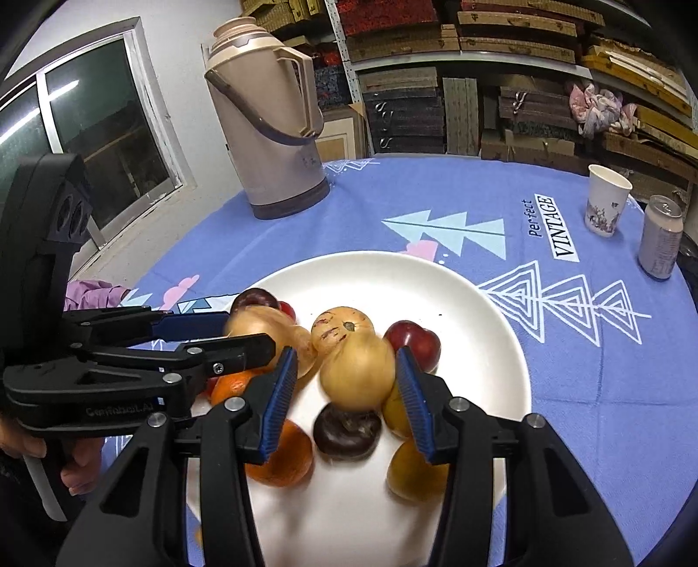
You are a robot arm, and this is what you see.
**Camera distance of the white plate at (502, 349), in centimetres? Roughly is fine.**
15 centimetres

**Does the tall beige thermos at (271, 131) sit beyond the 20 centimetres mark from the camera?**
yes

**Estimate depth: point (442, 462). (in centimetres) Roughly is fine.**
6 centimetres

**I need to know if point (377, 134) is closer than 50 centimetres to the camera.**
no

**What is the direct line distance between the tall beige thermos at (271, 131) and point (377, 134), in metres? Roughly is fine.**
1.10 metres

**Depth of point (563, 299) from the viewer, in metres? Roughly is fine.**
0.19 metres

